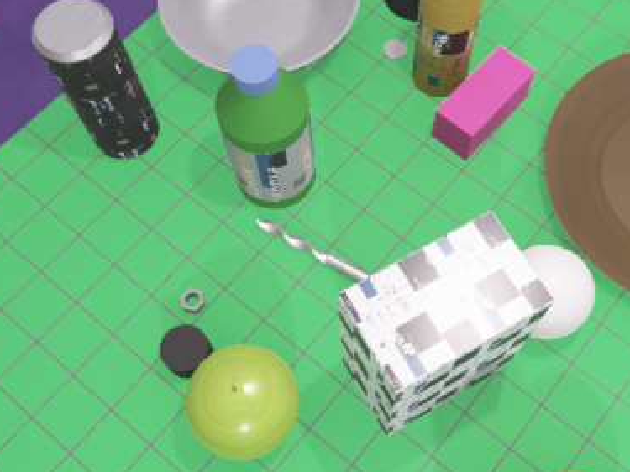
<question>What is the distance between the camera and the can at 96,76? A rough figure will do.</question>
<answer>roughly 52 centimeters</answer>
<question>What is the distance between the camera and the bottle at 449,15? A rough figure will do.</question>
<answer>roughly 54 centimeters</answer>
<question>What is the distance between the camera and the point at 309,356? A rough figure will do.</question>
<answer>roughly 55 centimeters</answer>
<question>What is the distance between the camera and the point at 424,242? A rough figure will do.</question>
<answer>roughly 58 centimeters</answer>
<question>What is the distance between the camera and the point at 210,64? A rough figure will do.</question>
<answer>roughly 60 centimeters</answer>
<question>What is the distance between the camera and the point at 464,210? A rough figure will do.</question>
<answer>roughly 59 centimeters</answer>
<question>For my depth test, please say which of the point at 351,298 and the point at 269,387 is the farther object.</question>
<answer>the point at 269,387</answer>
